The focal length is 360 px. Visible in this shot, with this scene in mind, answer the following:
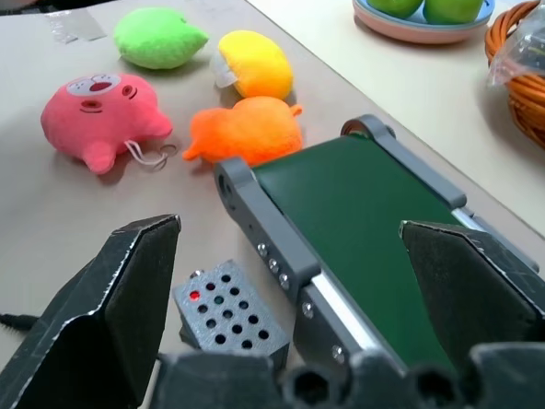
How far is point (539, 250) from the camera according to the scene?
252 mm

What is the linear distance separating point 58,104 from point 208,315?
220 millimetres

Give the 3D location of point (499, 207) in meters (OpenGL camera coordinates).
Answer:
(0.173, -0.003, -0.278)

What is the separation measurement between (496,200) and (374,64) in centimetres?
23.1

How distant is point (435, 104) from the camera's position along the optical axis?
1.239 feet

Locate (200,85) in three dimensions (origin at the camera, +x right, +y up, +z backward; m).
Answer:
(-0.077, 0.128, -0.391)

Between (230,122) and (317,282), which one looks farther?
(230,122)

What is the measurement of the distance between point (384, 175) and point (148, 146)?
0.20 meters

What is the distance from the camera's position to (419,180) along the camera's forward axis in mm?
226

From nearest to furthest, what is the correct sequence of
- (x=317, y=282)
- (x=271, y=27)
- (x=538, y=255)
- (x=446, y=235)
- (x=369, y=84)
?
1. (x=446, y=235)
2. (x=317, y=282)
3. (x=538, y=255)
4. (x=369, y=84)
5. (x=271, y=27)

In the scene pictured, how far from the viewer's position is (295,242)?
183 millimetres

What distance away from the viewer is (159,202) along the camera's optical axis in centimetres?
27.8

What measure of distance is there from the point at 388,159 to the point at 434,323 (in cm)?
16.7

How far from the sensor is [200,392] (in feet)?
0.15

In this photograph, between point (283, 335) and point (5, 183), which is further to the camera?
point (5, 183)

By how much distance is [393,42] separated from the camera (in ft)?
1.59

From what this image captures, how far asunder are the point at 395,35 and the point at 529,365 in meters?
0.50

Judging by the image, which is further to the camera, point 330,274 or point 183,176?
point 183,176

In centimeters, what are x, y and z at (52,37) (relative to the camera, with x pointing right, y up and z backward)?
(-27.8, 21.2, -45.4)

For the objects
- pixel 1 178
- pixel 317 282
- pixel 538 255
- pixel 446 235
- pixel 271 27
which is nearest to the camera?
pixel 446 235

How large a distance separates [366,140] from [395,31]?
0.969ft

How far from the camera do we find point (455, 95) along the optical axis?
39.2 centimetres

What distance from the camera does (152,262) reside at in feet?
0.25
